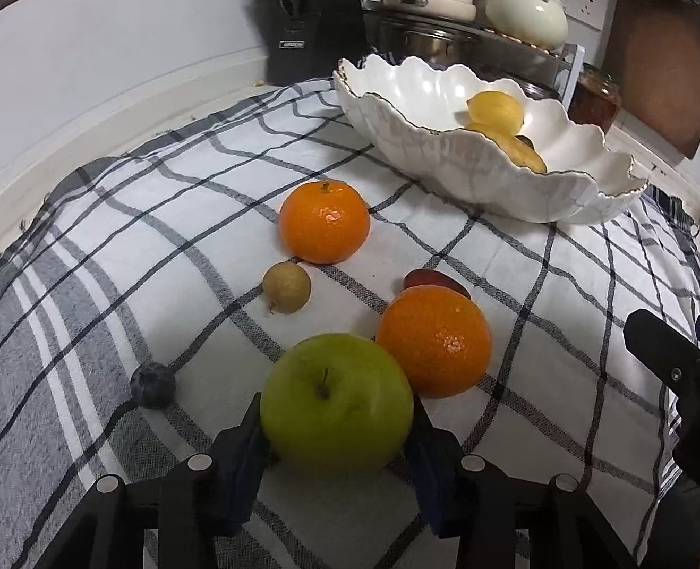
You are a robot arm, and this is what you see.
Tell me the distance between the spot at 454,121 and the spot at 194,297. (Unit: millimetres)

329

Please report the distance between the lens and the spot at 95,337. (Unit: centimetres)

13.6

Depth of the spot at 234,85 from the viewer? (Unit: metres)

0.402

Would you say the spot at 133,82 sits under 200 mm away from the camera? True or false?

False

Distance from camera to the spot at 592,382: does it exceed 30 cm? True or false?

False

